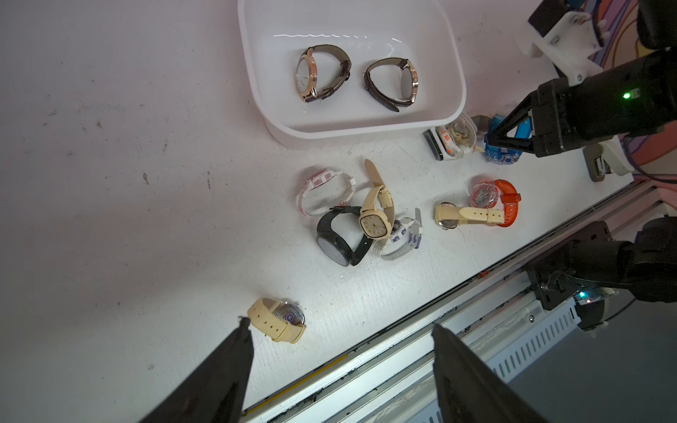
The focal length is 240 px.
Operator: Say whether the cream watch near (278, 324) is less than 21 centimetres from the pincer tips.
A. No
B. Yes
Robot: B. Yes
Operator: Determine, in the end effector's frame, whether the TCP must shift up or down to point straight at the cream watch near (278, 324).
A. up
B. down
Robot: B. down
